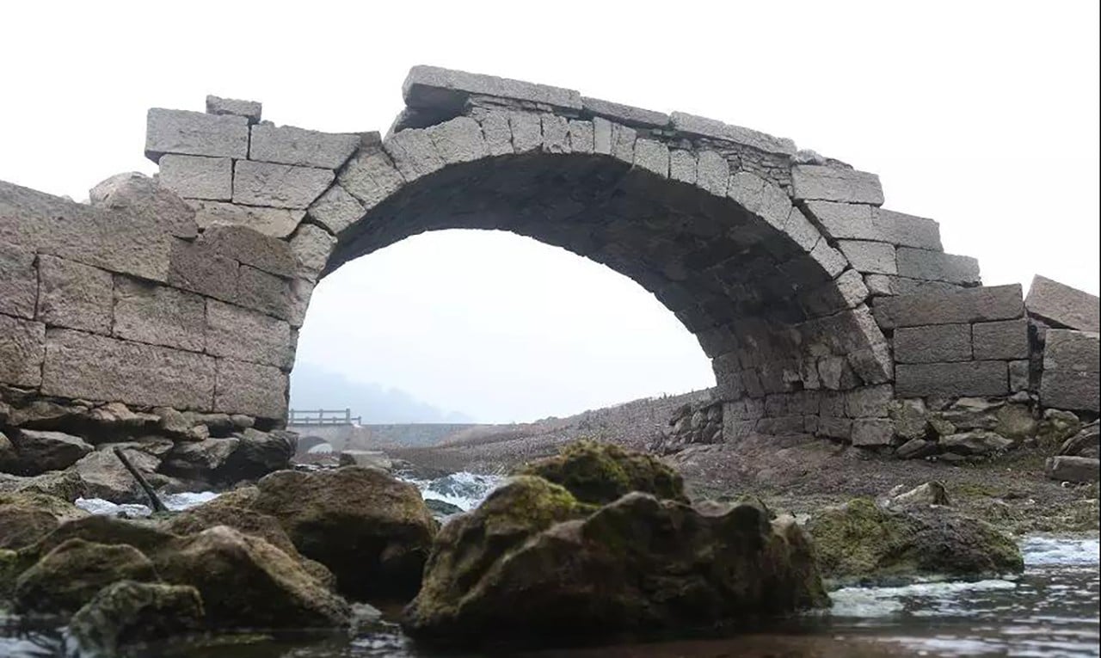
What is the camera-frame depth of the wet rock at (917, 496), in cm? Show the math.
Edges: (883, 501), (949, 498)
Real size across the view ≈ 38.2 cm
Size in pixels = √((949 - 883)² + (501 - 498)²) = 66 px
Focal length ≈ 950 px
Depth = focal length × real size / size in pixels = 950 × 38.2 / 66 = 549.8 cm
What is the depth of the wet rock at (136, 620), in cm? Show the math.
Edges: (68, 627), (201, 598)
Real size across the view ≈ 33.5 cm
Size in pixels = √((201 - 68)² + (627 - 598)²) = 136 px
Depth = focal length × real size / size in pixels = 950 × 33.5 / 136 = 234.0 cm
